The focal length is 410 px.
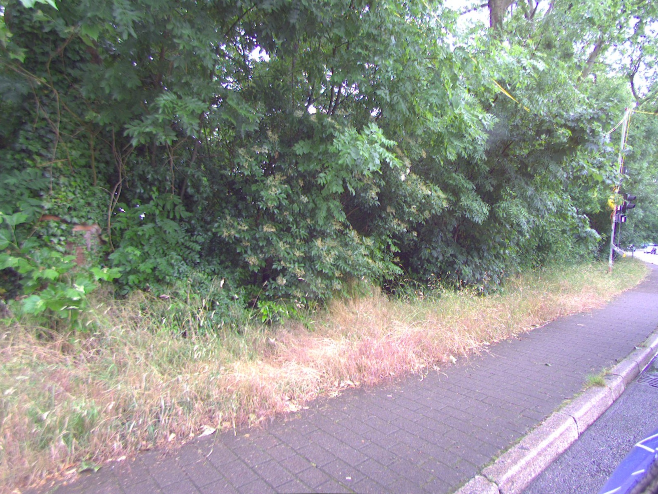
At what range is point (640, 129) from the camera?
600 inches

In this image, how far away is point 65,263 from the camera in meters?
3.40

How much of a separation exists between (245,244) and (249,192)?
1.91 ft

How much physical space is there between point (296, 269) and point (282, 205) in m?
0.79

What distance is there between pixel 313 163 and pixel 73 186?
7.83 feet

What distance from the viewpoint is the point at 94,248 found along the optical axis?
4.11 m

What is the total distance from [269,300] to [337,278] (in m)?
0.96

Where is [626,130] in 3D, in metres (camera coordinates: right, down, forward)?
(11.61, -4.35, 16.08)

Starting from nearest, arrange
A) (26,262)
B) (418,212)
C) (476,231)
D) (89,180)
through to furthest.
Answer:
(26,262)
(89,180)
(418,212)
(476,231)

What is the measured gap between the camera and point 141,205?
4203 mm

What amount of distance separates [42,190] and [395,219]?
184 inches

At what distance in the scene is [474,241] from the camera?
10.1 m

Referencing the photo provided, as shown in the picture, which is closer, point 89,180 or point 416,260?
point 89,180

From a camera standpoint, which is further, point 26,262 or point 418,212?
point 418,212

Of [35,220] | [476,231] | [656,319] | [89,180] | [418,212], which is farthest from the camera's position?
[476,231]

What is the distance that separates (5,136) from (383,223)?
177 inches

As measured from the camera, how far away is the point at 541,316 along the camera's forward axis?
7.27m

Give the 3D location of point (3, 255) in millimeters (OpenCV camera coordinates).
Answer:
(-2592, 68, 3199)

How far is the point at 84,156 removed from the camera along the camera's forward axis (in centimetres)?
395

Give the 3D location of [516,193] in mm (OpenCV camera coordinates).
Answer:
(3357, -919, 7351)

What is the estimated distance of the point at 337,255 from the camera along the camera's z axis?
487 centimetres

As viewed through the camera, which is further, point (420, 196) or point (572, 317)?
point (572, 317)

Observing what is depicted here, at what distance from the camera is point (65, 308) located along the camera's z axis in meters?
3.50
